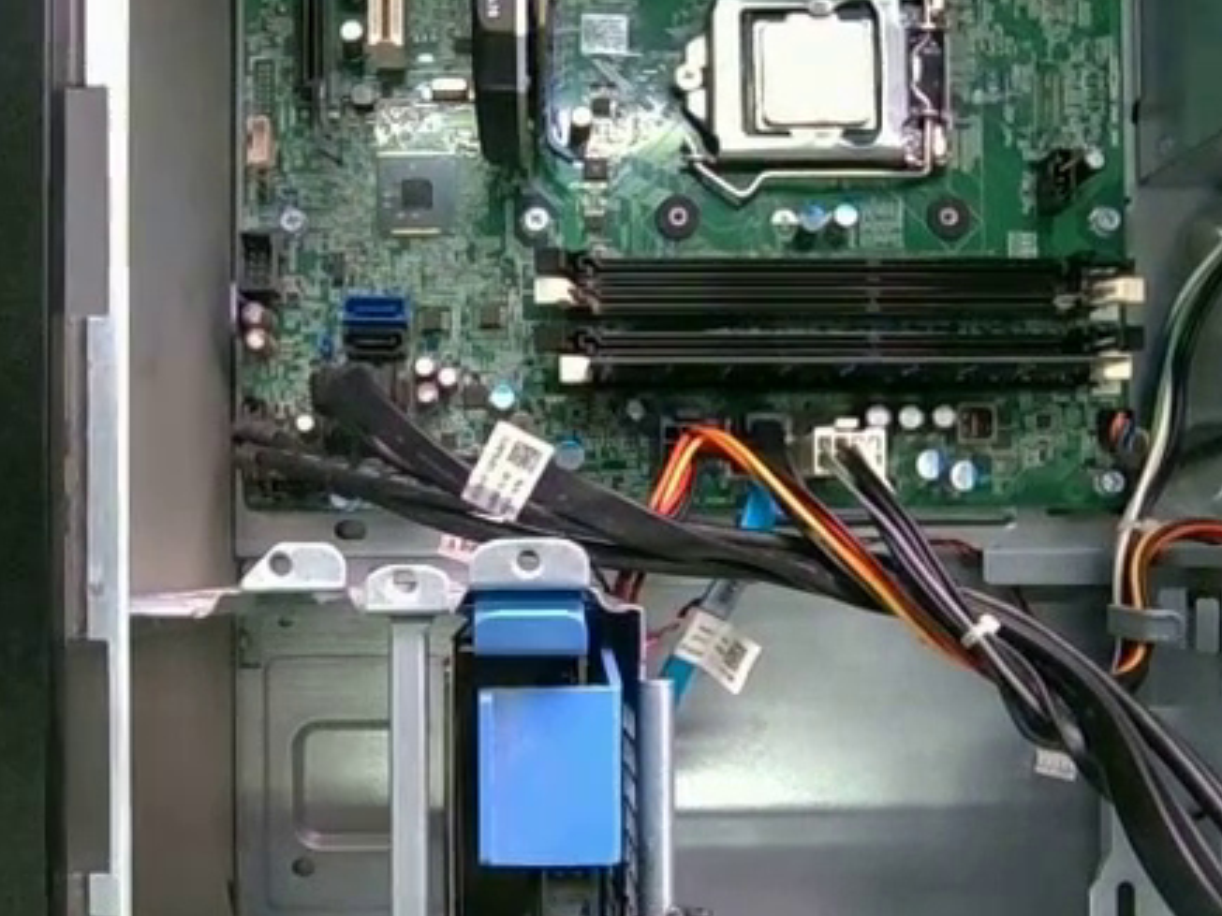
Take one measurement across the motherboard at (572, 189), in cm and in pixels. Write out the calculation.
Actual size ≈ 24.3 cm
Endpoints: (242, 189), (1125, 189)
Size in pixels = 1125 - 242 = 883 px
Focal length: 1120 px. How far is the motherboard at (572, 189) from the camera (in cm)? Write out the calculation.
Depth = focal length * actual size / size in pixels = 1120 * 24.3 / 883 = 30.8 cm
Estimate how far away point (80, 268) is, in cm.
15.0
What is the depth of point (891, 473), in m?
0.301
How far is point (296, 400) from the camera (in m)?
0.299
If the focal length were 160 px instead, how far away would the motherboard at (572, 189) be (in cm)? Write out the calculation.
Depth = focal length * actual size / size in pixels = 160 * 24.3 / 883 = 4.4 cm
